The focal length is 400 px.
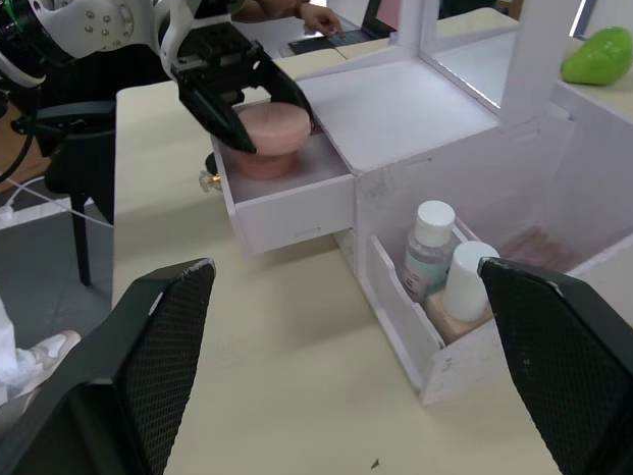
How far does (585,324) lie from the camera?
0.066 metres

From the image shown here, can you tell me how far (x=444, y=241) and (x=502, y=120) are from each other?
0.329ft

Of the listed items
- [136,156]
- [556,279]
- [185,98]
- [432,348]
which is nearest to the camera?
[556,279]

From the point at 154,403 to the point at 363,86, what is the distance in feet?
1.110

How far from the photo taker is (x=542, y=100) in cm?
26.9

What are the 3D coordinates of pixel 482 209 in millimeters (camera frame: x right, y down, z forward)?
(139, -23, 335)

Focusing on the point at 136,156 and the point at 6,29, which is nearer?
the point at 6,29

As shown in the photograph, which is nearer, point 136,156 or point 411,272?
point 411,272

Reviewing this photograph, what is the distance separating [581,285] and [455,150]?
221 mm

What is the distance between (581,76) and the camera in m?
0.556

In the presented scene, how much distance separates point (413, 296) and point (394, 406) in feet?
0.256

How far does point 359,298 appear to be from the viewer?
0.345 m

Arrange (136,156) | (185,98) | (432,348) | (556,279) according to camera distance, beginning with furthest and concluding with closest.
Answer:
(136,156) → (185,98) → (432,348) → (556,279)

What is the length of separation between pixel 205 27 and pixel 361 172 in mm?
165

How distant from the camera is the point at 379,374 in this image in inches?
11.74

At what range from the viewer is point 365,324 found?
0.328m

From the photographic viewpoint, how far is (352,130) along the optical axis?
0.303 metres

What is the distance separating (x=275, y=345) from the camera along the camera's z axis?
0.319 metres

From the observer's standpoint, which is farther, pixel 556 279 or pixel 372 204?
pixel 372 204

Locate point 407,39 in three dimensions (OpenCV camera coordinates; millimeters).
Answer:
(87, -190, 381)

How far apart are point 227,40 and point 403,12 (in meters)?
0.172

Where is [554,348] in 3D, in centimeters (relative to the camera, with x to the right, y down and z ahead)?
(4.4, 2.1, 7.4)

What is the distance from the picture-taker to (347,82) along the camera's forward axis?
0.365m
